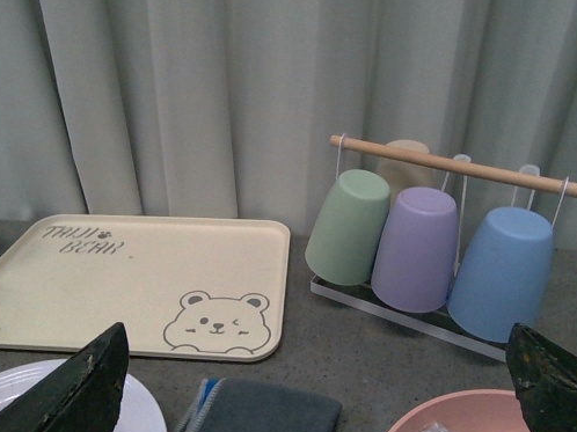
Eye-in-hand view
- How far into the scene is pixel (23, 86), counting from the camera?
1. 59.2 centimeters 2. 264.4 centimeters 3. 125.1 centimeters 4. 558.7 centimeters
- 1
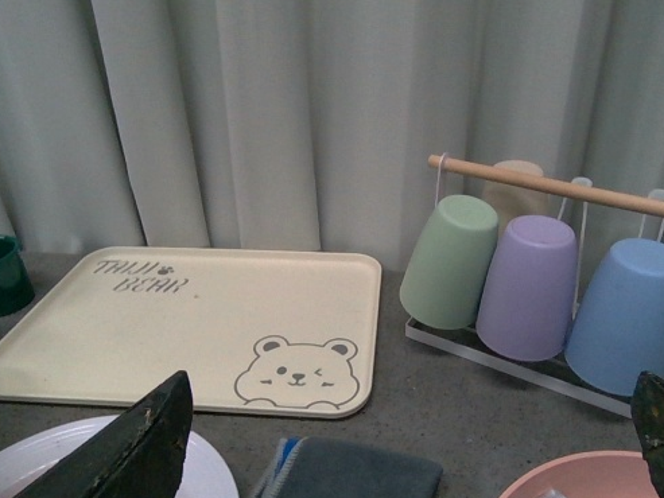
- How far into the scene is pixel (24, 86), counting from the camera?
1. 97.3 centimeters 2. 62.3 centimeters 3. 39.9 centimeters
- 2
